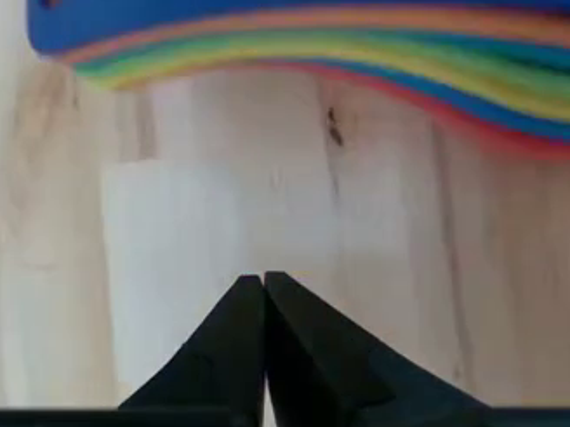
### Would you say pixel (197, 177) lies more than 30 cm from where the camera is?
no

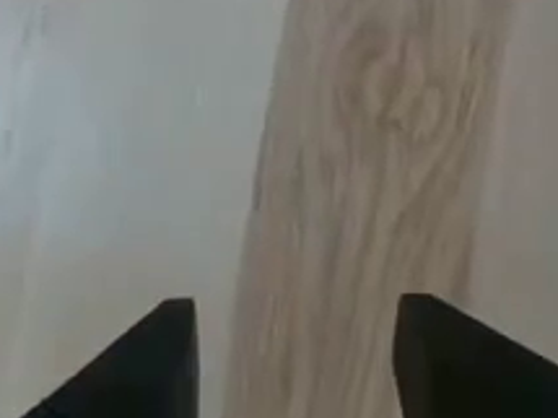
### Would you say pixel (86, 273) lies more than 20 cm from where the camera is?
no

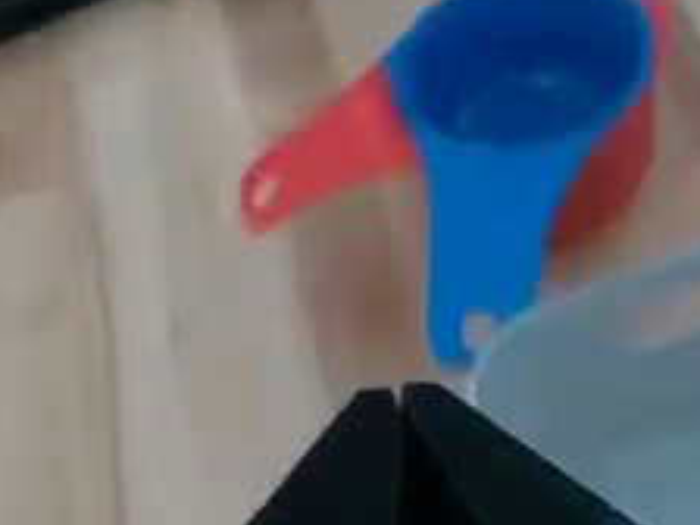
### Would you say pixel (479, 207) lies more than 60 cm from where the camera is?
no

